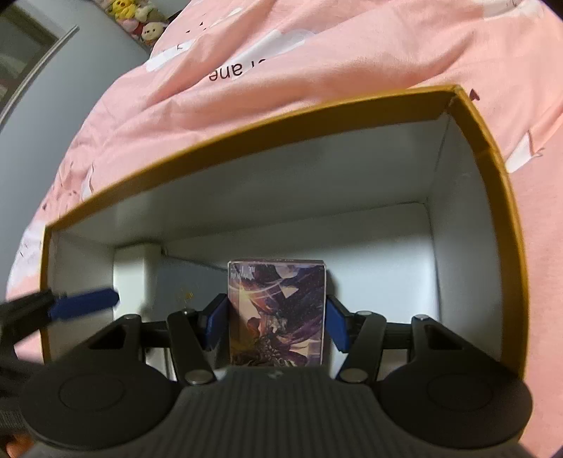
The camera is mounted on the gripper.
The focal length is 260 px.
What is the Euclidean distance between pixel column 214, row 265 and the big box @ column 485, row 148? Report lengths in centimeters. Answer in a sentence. The actual distance between pixel column 214, row 265 and the big box @ column 485, row 148 is close to 20.0 cm.
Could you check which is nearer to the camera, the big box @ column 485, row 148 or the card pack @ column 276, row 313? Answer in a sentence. Comparing how far the big box @ column 485, row 148 and the card pack @ column 276, row 313 are from the camera, the nearer is the big box.
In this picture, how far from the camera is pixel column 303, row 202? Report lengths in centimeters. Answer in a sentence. Along the camera's viewing axis, pixel column 303, row 202 is 15.4 cm out.
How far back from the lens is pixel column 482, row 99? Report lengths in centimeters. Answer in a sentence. The depth of pixel column 482, row 99 is 14.1 cm.
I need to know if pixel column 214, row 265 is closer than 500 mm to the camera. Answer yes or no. yes
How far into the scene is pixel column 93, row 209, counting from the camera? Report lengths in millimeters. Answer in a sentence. Along the camera's viewing axis, pixel column 93, row 209 is 138 mm out.
